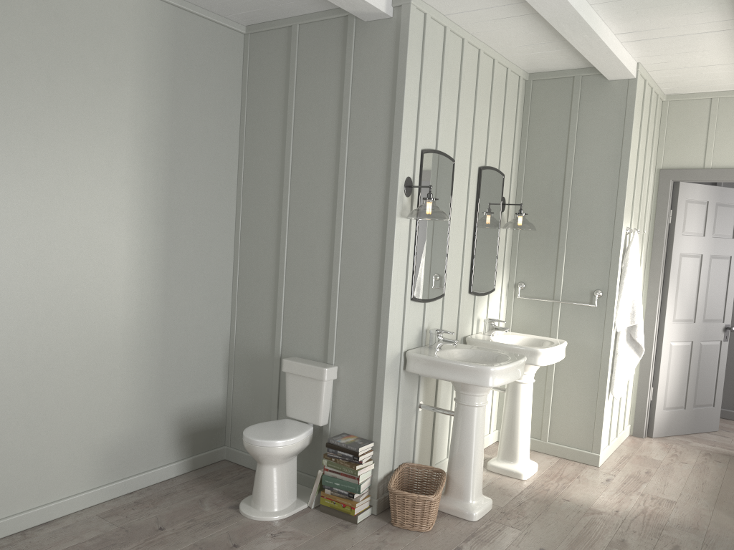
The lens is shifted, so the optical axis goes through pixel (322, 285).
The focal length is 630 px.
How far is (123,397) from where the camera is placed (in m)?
3.50

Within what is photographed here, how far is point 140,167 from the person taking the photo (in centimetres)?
344

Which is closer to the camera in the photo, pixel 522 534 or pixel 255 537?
pixel 255 537

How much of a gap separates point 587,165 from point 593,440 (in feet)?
6.36

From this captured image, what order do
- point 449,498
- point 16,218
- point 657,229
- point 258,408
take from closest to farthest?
point 16,218 < point 449,498 < point 258,408 < point 657,229

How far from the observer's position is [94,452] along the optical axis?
11.1ft

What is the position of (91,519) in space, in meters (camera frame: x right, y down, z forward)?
(-1.19, 1.20, 3.24)

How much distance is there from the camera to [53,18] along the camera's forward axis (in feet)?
9.73

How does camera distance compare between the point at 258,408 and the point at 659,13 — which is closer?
the point at 659,13

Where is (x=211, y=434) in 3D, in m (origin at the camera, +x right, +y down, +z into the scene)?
(-0.71, 0.96, 4.07)

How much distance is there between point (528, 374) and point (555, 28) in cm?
210

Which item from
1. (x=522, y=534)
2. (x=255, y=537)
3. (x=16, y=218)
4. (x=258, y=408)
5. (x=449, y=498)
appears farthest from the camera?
(x=258, y=408)

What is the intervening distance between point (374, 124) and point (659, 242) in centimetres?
299

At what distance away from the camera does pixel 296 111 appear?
3.74 metres

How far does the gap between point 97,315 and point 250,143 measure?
1.43 meters

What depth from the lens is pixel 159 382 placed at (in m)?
3.69

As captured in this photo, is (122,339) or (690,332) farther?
(690,332)

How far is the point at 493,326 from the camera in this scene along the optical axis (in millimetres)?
4328

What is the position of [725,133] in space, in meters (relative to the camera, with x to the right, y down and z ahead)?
(3.06, -1.15, 4.82)

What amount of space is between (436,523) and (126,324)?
2006 mm

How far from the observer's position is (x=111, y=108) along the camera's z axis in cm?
326

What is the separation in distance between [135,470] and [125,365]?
63 centimetres

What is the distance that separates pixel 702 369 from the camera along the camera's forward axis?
5.38 meters
